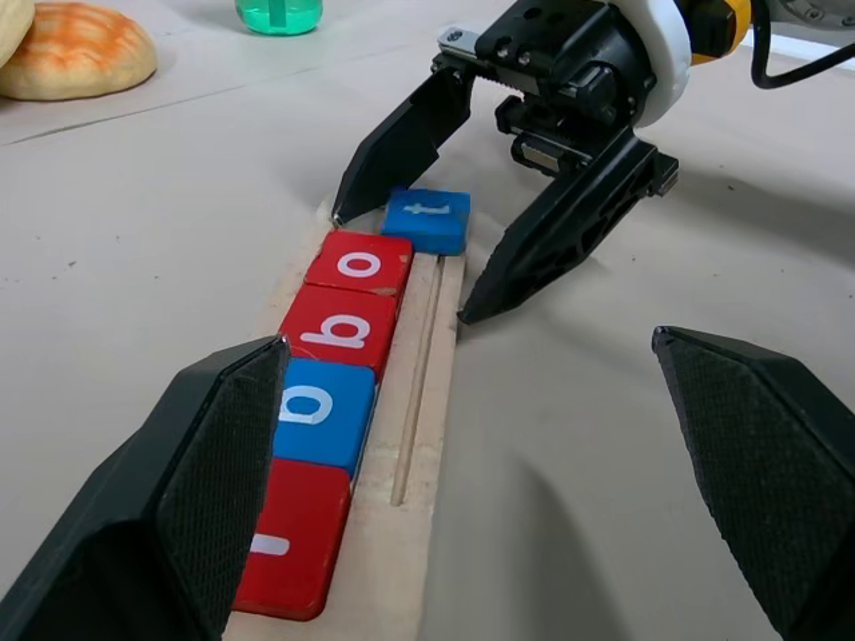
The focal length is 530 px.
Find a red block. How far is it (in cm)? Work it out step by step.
Position in the image: (289, 568)
Opposite edges: (277, 615), (314, 465)
Size in the image = √((314 - 277)² + (615 - 465)²) = 154 px
Actual size ≈ 3.3 cm
Depth = focal length × actual size / size in the image = 530 × 3.3 / 154 = 11.4 cm
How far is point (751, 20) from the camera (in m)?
0.196
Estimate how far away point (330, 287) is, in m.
0.174
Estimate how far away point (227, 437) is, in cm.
7.3
